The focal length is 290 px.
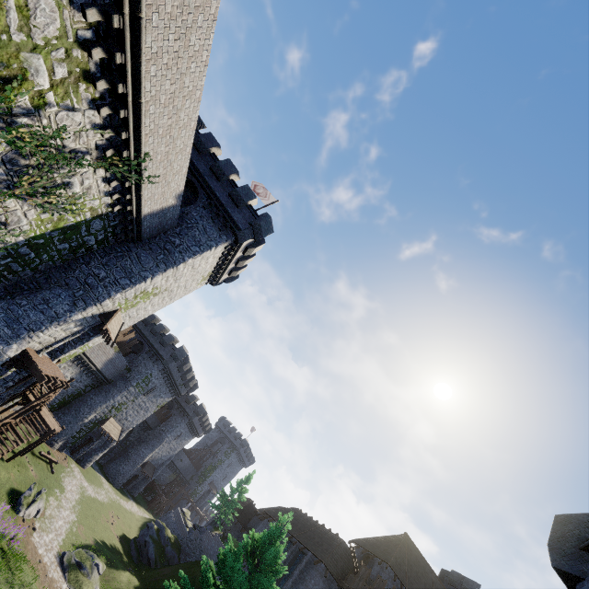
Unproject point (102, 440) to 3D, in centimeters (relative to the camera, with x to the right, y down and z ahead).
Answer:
(-2570, 1953, 3944)

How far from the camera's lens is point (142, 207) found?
15859 mm

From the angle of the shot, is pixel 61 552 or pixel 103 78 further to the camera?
pixel 61 552

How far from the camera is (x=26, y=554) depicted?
1770 cm

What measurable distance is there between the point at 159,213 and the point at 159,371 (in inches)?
1139

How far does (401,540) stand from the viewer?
125ft

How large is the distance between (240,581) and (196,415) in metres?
45.2

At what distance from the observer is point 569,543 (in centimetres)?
953

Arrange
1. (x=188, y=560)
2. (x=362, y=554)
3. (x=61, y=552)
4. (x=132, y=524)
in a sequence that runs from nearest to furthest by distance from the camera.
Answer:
(x=61, y=552) < (x=188, y=560) < (x=362, y=554) < (x=132, y=524)

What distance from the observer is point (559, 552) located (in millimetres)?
9492

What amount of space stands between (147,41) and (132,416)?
44841 millimetres

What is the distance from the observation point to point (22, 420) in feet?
72.1

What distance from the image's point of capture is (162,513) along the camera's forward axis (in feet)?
194

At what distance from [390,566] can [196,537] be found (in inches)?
955

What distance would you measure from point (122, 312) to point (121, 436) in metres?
30.3

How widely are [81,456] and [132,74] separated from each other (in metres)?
45.8

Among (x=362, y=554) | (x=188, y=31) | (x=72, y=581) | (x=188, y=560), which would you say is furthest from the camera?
(x=362, y=554)

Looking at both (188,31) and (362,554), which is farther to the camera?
(362,554)

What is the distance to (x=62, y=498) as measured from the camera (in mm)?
27141

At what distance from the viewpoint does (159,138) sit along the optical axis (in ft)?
40.7

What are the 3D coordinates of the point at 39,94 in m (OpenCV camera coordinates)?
(-7.51, -5.89, 8.66)

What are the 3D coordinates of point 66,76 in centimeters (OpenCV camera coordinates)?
(-674, -644, 871)

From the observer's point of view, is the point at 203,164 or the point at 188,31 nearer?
the point at 188,31
